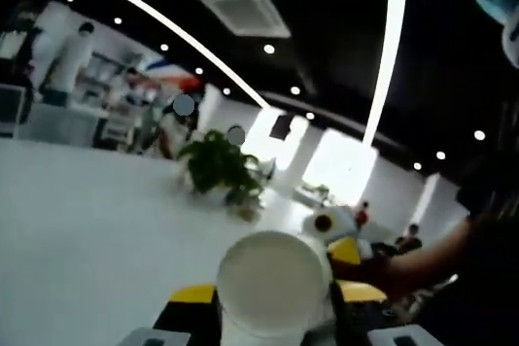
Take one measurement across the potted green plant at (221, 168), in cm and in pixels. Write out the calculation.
Real span ≈ 23.8 cm
Endpoints: (204, 193), (237, 147)
Span in pixels = sqrt((237 - 204)^2 + (193 - 147)^2) = 57 px
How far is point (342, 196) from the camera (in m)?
5.276
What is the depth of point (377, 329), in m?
0.061
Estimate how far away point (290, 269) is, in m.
0.099
